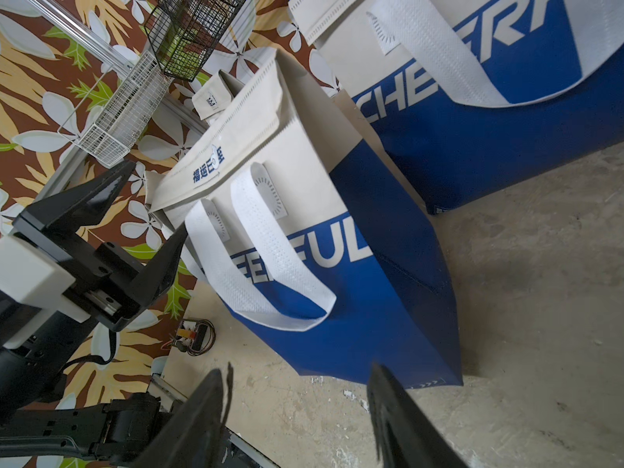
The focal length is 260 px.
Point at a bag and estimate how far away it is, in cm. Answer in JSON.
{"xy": [314, 246], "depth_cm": 15.4}
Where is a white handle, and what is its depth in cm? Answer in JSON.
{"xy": [410, 20], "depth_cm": 17.5}
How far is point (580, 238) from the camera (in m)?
0.22
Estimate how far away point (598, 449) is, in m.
0.17
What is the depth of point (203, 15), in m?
0.62
